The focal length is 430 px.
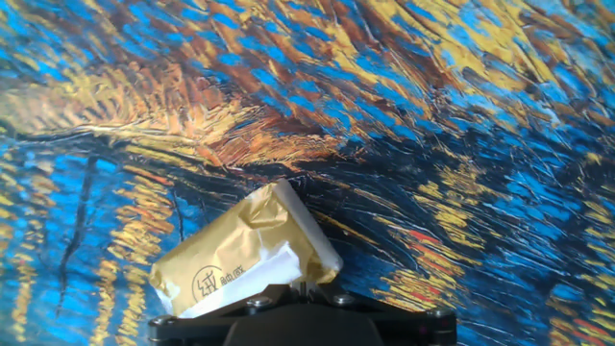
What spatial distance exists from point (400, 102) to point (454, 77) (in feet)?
0.143

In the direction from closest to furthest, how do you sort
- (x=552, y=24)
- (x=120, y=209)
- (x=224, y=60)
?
(x=552, y=24), (x=224, y=60), (x=120, y=209)

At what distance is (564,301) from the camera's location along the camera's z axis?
331 mm

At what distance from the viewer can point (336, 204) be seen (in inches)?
13.87

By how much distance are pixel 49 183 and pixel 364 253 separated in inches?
11.32

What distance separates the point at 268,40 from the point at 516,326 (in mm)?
297

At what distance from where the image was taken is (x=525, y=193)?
32.8 centimetres

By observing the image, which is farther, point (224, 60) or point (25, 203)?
point (25, 203)

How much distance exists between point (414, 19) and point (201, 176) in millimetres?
213

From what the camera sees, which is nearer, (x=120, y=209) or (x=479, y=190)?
(x=479, y=190)

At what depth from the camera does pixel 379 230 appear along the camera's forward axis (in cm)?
34.8

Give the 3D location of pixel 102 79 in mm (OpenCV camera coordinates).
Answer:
(-180, -78, 378)

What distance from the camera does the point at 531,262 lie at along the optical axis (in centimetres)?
33.1

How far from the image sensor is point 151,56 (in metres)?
0.369

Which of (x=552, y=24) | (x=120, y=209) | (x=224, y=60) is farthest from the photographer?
(x=120, y=209)

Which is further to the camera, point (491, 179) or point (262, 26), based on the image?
point (262, 26)

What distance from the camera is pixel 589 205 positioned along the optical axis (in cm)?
32.2

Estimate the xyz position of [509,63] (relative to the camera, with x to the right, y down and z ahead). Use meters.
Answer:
(0.148, -0.078, 0.324)

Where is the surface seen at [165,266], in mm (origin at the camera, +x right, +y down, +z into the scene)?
(-110, 74, 331)

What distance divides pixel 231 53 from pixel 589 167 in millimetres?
289

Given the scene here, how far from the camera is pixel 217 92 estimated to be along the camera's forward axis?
0.362m

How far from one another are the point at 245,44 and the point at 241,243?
162mm

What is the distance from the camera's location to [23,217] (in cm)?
40.0
